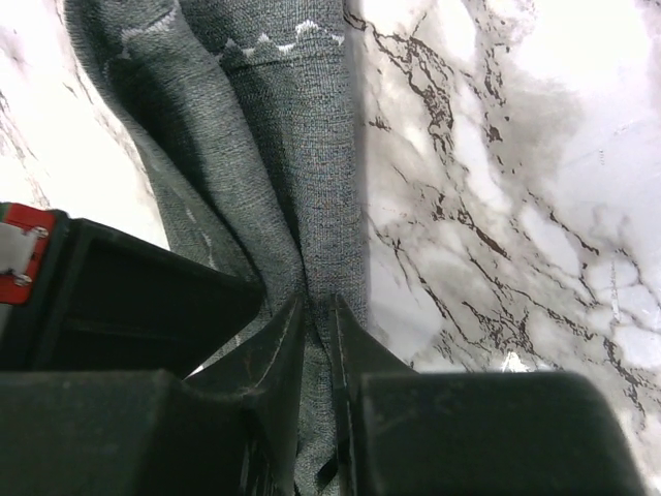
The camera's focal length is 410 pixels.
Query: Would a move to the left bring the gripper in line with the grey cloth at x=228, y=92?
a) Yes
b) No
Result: a
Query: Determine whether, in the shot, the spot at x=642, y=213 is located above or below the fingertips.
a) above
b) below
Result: a
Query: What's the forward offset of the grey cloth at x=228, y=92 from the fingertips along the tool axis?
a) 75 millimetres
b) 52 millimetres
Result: b
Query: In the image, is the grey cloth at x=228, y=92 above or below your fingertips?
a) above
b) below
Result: a
